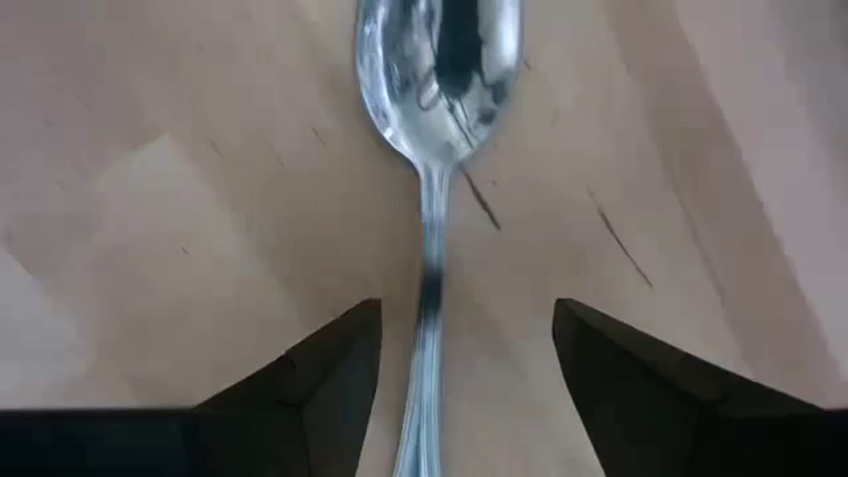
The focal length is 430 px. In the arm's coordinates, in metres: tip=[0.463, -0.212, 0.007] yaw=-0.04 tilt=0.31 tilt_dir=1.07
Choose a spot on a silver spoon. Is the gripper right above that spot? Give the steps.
Silver spoon: pixel (435, 121)
Where the gripper would land: (465, 311)
Error right in the image ≈ -0.010 m
Error up in the image ≈ 0.048 m
Image right, in the arm's axes = (cos(yaw), sin(yaw)) = (cos(-0.04), sin(-0.04)) = (0.999, -0.040)
Image up, in the arm's axes = (-sin(yaw), cos(yaw)) = (0.040, 0.999)
Move = error right · image right + error up · image up = -0.010 · (0.999, -0.040) + 0.048 · (0.040, 0.999) = (-0.008, 0.048) m
New position = tip + move = (0.463, -0.212) + (-0.008, 0.048) = (0.455, -0.164) m
Distance to move = √((-0.008)² + 0.048²) = 0.049 m
Lined up (within 0.02 m)? 0.049 ≥ 0.02, so no
